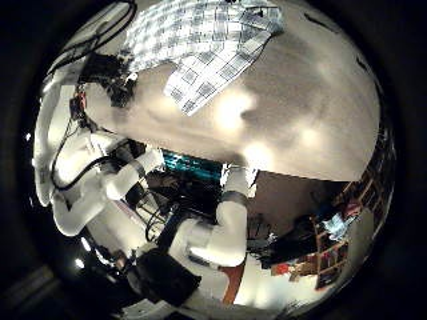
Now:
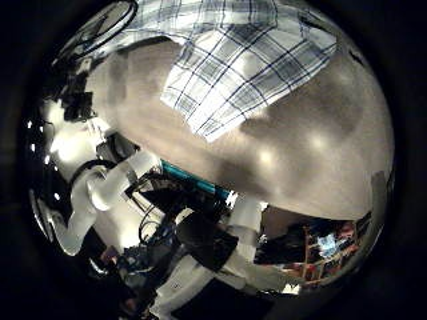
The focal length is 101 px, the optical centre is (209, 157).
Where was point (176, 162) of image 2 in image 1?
[176, 148]
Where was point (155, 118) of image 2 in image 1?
[161, 119]
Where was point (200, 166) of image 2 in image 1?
[193, 146]
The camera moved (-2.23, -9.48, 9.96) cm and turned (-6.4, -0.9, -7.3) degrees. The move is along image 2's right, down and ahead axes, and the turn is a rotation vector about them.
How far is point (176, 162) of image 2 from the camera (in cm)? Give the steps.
Same point in image 1: (176, 148)
Lens distortion: small
Corrected for the turn = (176, 148) rotated by (6.4, 0.9, 7.3) degrees = (179, 132)
Disparity in y = 132 - 162 = -30 px
Pixels from centre = 132 - 157 = -25 px
Depth = (focal length * move down - pixels from centre * move ahead) / disparity = (101 * (-9.48) - (-25) * 9.96) / (-30) = (-957.48 - (-249)) / (-30) = -708.48 / (-30) = 23.6 cm
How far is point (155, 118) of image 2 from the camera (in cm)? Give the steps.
Same point in image 1: (161, 119)
Lens distortion: too large to triangulate
Estimated depth: about 19.2 cm
